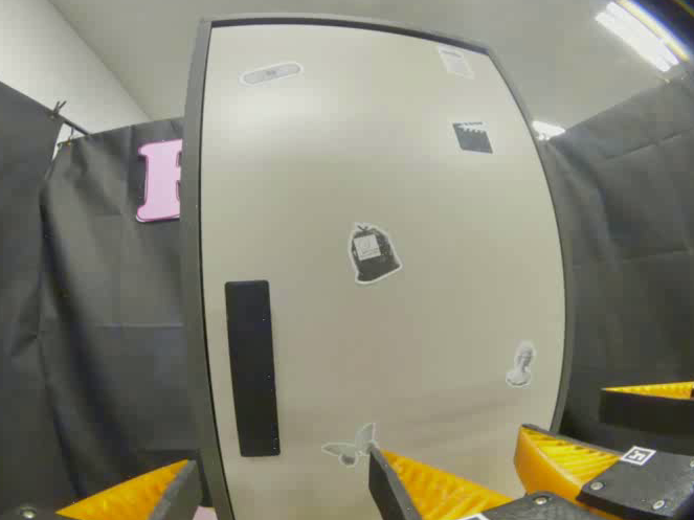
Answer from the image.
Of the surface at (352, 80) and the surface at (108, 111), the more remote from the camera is the surface at (108, 111).
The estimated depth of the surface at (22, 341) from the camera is 581 millimeters.
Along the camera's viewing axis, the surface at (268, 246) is 249 millimeters out.
